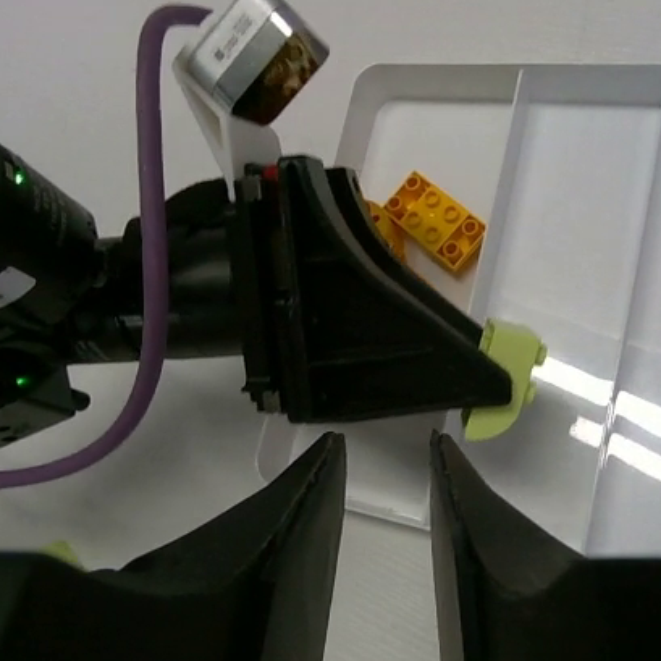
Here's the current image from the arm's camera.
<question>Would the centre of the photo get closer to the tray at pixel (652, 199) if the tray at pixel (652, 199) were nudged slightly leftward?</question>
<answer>yes</answer>
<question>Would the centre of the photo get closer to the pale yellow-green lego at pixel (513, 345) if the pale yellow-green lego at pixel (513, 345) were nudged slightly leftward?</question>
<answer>yes</answer>
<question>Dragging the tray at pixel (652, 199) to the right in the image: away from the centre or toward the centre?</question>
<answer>away from the centre</answer>
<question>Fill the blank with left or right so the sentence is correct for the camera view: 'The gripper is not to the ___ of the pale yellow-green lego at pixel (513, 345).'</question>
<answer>right</answer>
